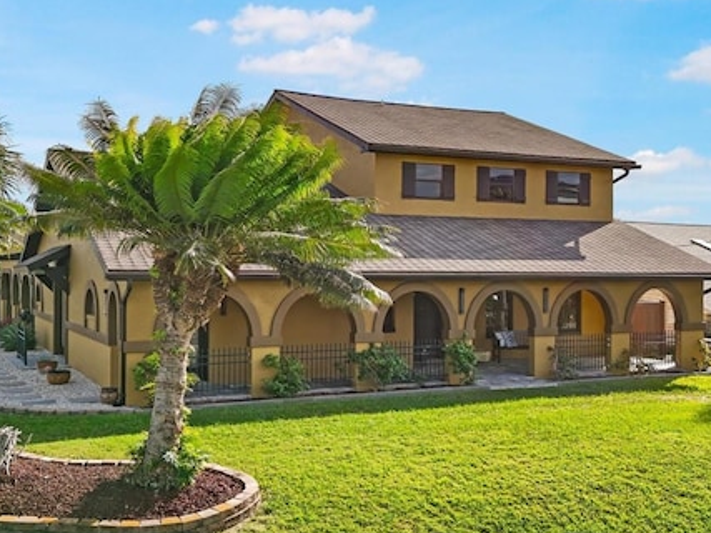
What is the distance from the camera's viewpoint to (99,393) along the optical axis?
54.7 feet

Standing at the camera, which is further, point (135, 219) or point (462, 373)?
point (462, 373)

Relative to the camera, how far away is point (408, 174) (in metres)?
21.9

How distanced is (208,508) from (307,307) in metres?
11.0

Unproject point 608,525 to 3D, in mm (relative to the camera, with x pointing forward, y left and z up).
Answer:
(10117, -3495, -3598)

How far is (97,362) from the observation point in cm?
1793

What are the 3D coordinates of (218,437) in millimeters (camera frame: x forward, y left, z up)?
(12722, 2485, -3106)

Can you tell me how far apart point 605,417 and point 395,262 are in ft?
20.4

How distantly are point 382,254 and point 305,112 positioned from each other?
42.1 feet

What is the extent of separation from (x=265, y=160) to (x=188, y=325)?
250cm

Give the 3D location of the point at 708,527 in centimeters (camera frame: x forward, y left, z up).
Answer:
(1052, -502, -372)

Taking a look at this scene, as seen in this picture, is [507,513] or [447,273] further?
[447,273]

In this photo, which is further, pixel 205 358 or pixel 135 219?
pixel 205 358

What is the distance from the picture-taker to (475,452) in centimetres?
1237

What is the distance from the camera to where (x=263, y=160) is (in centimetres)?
918

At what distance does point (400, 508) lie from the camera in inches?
386

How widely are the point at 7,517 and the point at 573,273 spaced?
1608cm

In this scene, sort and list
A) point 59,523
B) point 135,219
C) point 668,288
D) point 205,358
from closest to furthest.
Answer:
point 59,523 < point 135,219 < point 205,358 < point 668,288

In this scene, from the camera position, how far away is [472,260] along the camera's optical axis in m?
19.6

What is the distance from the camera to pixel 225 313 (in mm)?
18983

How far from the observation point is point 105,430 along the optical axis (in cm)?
1312

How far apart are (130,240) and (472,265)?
11405 mm

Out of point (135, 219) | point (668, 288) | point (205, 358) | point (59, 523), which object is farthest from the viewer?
point (668, 288)
